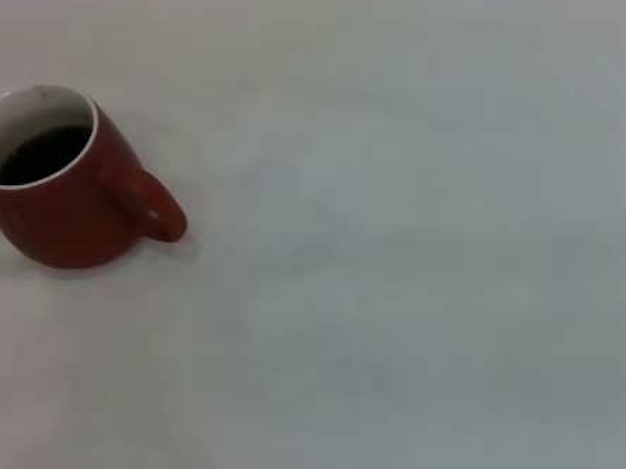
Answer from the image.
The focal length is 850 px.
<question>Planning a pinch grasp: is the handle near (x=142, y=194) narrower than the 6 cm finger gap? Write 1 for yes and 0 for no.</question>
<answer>1</answer>
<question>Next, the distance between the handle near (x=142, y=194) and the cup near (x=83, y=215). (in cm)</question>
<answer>The distance is about 3.9 cm.</answer>
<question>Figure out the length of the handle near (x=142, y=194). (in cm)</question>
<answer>5.6 cm.</answer>
